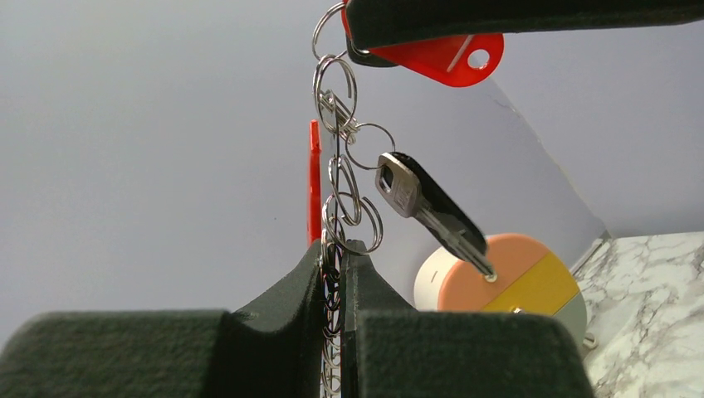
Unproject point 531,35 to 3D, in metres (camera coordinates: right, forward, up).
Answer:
(0.367, 0.740, 0.350)

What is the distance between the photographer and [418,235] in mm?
759

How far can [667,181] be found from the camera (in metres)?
0.70

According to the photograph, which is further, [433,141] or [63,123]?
[433,141]

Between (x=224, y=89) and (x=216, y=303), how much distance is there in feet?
1.32

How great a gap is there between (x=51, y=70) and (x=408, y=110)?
675mm

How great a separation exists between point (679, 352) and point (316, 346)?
0.62 metres

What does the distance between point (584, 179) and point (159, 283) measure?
0.94 metres

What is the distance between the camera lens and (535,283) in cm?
56.2

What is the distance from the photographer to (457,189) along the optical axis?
79.9cm

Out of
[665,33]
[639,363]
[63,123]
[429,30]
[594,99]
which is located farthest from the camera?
[594,99]

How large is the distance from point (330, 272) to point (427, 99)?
77.2 cm

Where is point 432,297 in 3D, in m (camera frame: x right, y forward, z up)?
(0.126, 0.587, -0.153)

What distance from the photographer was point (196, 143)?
0.67 m

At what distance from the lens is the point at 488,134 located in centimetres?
84.6

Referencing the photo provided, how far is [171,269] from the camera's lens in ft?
2.07

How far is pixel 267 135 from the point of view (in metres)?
0.70

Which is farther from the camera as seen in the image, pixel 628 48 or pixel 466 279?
pixel 628 48

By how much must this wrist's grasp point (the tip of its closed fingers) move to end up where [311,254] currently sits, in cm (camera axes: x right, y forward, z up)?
(-0.8, -2.6, 0.1)

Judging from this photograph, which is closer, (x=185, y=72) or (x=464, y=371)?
(x=464, y=371)

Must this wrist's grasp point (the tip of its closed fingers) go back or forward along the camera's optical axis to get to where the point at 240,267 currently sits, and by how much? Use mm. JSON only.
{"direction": "forward", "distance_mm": 510}

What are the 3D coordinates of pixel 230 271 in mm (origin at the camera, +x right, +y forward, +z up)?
(-228, 654, -124)

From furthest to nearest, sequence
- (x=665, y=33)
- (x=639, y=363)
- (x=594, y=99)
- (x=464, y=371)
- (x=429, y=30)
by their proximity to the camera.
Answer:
(x=594, y=99), (x=665, y=33), (x=639, y=363), (x=429, y=30), (x=464, y=371)

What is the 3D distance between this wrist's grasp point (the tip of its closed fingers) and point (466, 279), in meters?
0.46

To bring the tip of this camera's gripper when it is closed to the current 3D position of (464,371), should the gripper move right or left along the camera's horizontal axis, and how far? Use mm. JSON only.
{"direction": "right", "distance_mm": 16}

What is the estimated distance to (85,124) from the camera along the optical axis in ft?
2.05

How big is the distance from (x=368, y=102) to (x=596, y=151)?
51.0 cm
